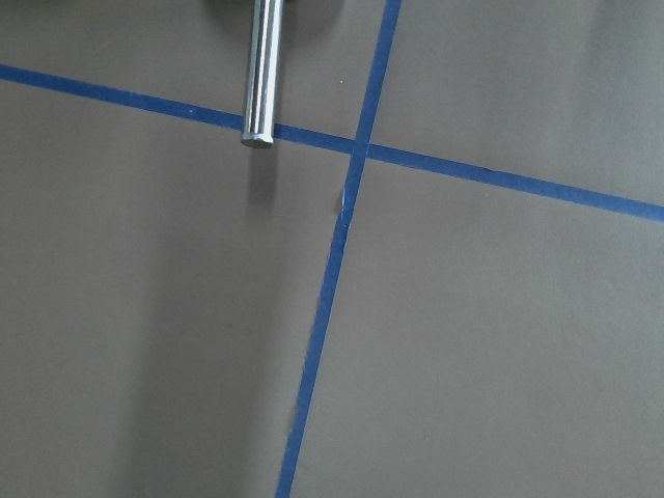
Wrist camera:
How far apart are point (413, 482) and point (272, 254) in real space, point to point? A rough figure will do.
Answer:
19 centimetres.
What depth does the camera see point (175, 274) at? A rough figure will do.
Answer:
33 centimetres.
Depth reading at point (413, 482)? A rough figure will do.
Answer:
34 centimetres.
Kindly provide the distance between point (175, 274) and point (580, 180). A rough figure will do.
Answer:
28 centimetres.
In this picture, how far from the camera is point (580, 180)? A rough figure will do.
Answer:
32 centimetres.
